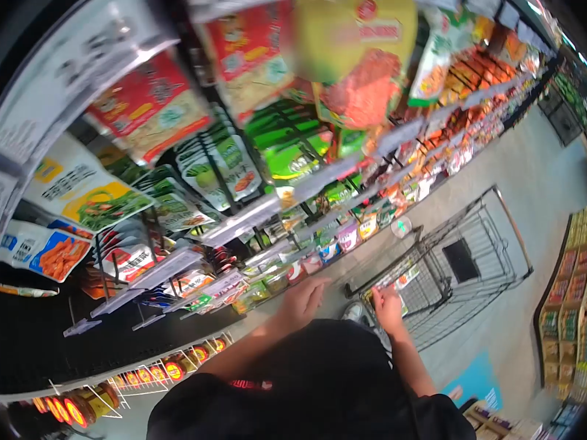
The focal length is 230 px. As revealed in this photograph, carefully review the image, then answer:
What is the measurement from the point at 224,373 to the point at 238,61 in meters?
0.496

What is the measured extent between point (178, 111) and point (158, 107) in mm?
25

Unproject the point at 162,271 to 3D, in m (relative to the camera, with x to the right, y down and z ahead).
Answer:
(-0.162, 0.063, 0.238)

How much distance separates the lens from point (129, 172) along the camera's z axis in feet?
0.708

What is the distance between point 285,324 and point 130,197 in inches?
13.57

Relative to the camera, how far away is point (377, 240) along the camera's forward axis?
4.970 ft

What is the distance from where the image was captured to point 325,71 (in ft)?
0.661

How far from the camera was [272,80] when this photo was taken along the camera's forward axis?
0.611ft

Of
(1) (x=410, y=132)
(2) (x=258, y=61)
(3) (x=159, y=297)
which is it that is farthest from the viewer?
(3) (x=159, y=297)

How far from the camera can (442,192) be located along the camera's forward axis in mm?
1521

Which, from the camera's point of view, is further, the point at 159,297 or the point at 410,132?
the point at 159,297

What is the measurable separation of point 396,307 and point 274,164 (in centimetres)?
46.2

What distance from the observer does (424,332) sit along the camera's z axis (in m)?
0.788

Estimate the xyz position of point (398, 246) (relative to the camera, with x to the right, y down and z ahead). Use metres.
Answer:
(0.781, 0.193, 1.543)

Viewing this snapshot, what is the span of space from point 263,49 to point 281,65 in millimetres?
32

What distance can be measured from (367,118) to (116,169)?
0.315m

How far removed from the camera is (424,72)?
0.194 metres

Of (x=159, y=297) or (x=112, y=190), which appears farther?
(x=159, y=297)

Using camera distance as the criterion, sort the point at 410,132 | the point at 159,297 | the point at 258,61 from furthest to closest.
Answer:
the point at 159,297 → the point at 410,132 → the point at 258,61

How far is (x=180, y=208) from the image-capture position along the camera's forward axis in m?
0.345

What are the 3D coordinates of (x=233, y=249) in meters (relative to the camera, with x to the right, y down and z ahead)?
(-0.240, 0.116, 0.875)

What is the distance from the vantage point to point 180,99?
161mm
